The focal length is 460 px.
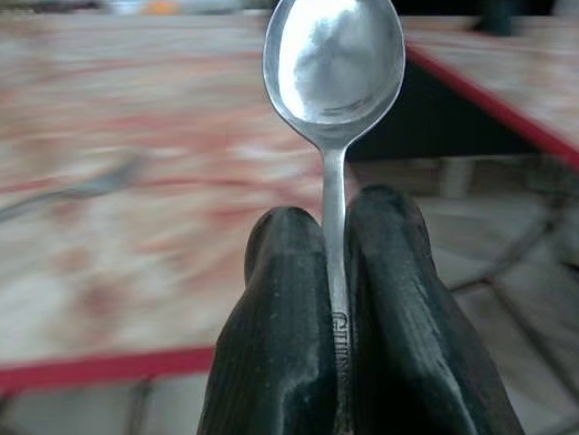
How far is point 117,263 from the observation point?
256mm

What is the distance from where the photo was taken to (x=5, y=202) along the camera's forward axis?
1.010 feet

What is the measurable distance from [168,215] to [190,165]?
0.076 metres

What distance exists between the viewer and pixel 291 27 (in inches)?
5.05

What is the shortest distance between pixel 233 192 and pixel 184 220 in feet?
0.155

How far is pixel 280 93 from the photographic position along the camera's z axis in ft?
0.420

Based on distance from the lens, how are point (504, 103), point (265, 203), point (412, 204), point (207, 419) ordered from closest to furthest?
point (207, 419), point (412, 204), point (265, 203), point (504, 103)

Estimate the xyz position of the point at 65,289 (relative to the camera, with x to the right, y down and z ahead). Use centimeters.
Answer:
(-11.8, 3.7, 23.8)

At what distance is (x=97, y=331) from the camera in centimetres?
21.4

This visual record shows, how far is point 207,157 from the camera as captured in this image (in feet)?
1.237

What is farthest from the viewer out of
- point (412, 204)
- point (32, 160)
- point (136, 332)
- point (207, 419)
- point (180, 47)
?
point (180, 47)

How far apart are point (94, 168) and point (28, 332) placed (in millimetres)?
172

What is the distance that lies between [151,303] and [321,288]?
18.0 centimetres

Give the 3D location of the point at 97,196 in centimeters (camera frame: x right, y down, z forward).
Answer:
(-13.5, -1.5, 31.8)

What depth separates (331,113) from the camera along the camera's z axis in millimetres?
125

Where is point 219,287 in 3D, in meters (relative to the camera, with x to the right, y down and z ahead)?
(-0.037, 0.037, 0.243)

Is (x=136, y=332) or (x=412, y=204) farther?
(x=136, y=332)

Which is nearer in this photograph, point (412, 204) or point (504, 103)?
point (412, 204)

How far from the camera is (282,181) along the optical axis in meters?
0.346

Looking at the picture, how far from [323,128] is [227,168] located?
0.246 m

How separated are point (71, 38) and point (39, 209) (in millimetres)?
697

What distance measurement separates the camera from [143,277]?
0.248 metres
